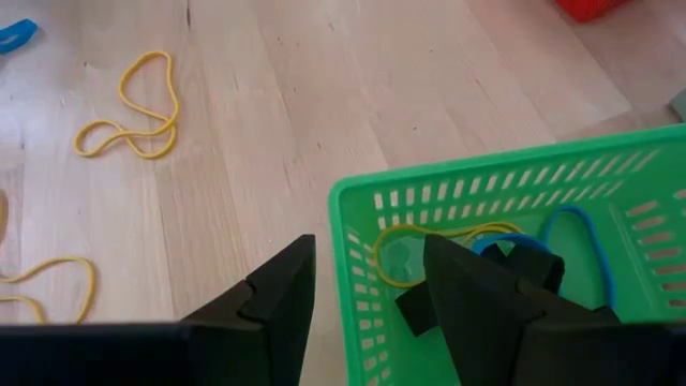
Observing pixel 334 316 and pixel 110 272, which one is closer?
pixel 334 316

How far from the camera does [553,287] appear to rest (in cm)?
15.2

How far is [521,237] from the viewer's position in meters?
0.161

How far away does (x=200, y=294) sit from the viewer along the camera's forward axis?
0.195m

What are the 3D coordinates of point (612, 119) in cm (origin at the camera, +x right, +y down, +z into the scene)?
(15.4, -4.1, 19.7)

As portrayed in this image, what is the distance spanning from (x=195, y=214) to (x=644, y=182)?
23.4 centimetres

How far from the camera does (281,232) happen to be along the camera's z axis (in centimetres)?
20.1

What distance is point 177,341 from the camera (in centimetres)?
3.3

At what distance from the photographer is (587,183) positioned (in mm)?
161

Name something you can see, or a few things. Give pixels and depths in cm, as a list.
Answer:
- dark clip [525,268]: 15.2 cm
- small green basket [354,204]: 15.2 cm

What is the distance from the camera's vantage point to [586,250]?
6.82 inches

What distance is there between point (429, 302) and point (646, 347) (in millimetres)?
127

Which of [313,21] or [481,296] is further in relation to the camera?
[313,21]

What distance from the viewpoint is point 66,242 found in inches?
8.61

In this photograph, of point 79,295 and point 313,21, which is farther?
point 313,21

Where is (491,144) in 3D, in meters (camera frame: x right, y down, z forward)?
(0.087, -0.027, 0.202)

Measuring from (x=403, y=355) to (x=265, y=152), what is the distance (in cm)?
14.0

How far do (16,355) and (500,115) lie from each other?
22.3cm
